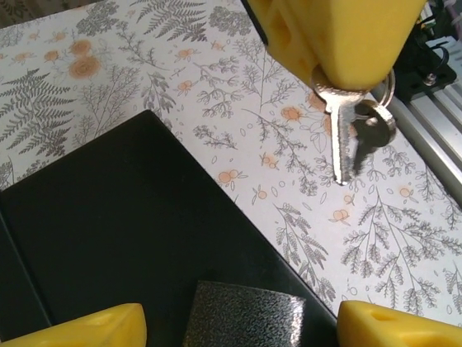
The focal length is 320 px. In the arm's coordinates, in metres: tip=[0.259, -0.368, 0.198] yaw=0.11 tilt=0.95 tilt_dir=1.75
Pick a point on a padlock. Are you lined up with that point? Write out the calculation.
Padlock: at (241, 337)
Spot straight below the gripper: (243, 316)
Error right in the picture: about -0.001 m
Error up in the picture: about -0.006 m
Picture right, in the arm's axes = (cos(yaw), sin(yaw)) = (cos(0.11), sin(0.11)) = (0.994, 0.110)
Picture up, in the arm's axes = (-sin(yaw), cos(yaw)) = (-0.110, 0.994)
Move = error right * picture right + error up * picture up = -0.001 * (0.994, 0.110) + (-0.006) * (-0.110, 0.994) = (0.000, -0.006) m
New position = tip + move = (0.259, -0.368) + (0.000, -0.006) = (0.259, -0.374) m
Length of the move = sqrt(0.000^2 + (-0.006)^2) = 0.006 m
Lined up (within 0.02 m)? 0.006 < 0.02, so yes
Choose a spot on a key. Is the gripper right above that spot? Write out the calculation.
Key: at (338, 148)
Spot straight below the gripper: (243, 316)
Error right in the picture: about 0.028 m
Error up in the picture: about 0.036 m
Picture right, in the arm's axes = (cos(yaw), sin(yaw)) = (cos(0.11), sin(0.11)) = (0.994, 0.110)
Picture up, in the arm's axes = (-sin(yaw), cos(yaw)) = (-0.110, 0.994)
Move = error right * picture right + error up * picture up = 0.028 * (0.994, 0.110) + 0.036 * (-0.110, 0.994) = (0.024, 0.039) m
New position = tip + move = (0.259, -0.368) + (0.024, 0.039) = (0.283, -0.329) m
Length of the move = sqrt(0.024^2 + 0.039^2) = 0.046 m
Lined up (within 0.02 m)? 0.046 >= 0.02, so no
